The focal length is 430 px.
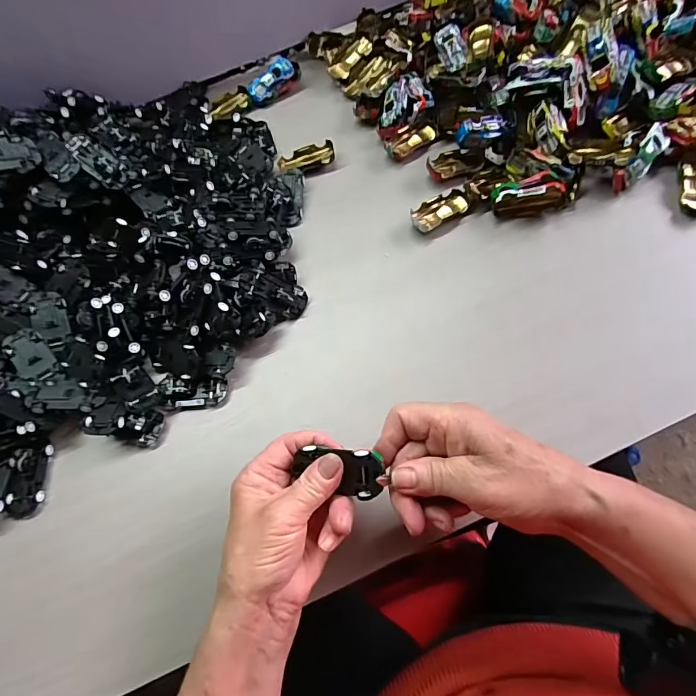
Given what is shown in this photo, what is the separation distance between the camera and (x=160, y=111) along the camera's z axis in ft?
1.734

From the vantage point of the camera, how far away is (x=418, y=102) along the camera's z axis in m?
0.472

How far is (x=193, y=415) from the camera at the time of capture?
1.272 feet

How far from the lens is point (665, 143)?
1.388 ft

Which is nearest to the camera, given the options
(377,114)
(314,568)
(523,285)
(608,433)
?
(314,568)

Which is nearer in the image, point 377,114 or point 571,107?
point 571,107

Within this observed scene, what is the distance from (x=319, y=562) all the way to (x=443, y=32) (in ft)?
1.743

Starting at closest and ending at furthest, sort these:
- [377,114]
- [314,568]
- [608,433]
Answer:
[314,568] < [608,433] < [377,114]

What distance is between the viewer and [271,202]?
439mm

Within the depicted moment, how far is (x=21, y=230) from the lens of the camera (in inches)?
16.77

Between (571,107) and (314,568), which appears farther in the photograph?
(571,107)

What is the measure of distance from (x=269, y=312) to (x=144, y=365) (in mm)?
127

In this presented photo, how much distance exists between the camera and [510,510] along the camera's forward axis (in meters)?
0.240

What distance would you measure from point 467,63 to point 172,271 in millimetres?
368

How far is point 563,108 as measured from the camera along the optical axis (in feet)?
1.377

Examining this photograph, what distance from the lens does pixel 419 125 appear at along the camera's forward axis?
486 mm

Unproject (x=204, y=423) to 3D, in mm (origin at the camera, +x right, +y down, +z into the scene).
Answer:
(-126, 67, 383)

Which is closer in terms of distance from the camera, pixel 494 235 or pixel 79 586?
pixel 79 586

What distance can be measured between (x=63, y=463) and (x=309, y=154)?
0.391 metres

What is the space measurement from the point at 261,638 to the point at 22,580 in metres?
0.238

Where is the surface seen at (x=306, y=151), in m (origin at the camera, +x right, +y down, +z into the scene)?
(-0.047, -0.220, 0.487)

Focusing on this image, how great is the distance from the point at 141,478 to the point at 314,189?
0.334 m

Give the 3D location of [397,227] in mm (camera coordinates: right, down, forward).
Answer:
(51, -124, 446)
